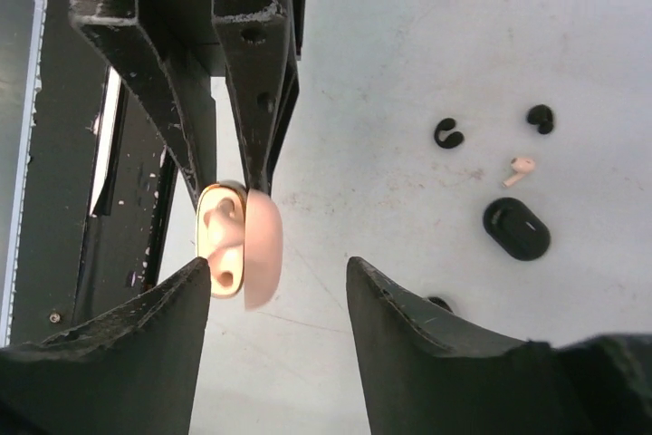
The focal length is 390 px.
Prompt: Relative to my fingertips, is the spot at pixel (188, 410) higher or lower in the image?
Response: Lower

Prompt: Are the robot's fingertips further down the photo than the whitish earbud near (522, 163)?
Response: Yes

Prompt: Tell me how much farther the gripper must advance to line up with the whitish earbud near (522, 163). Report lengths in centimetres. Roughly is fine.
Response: ~18 cm

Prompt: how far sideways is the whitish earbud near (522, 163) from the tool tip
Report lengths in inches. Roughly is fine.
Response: Right: 9 in

